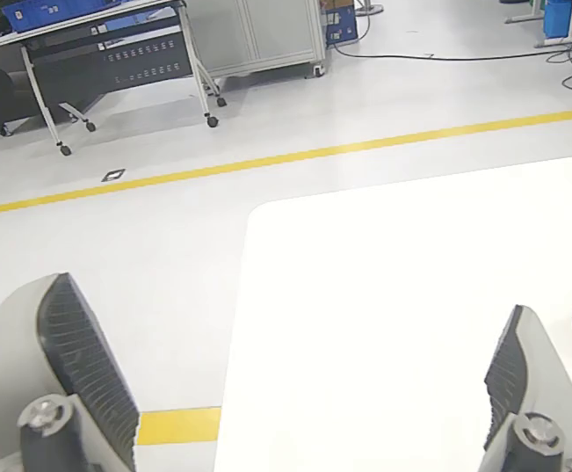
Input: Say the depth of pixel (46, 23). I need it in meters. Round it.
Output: 2.61 m.
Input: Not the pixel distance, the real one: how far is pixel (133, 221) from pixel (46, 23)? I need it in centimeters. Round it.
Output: 144 cm.
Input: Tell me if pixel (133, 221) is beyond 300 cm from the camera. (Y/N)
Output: N.
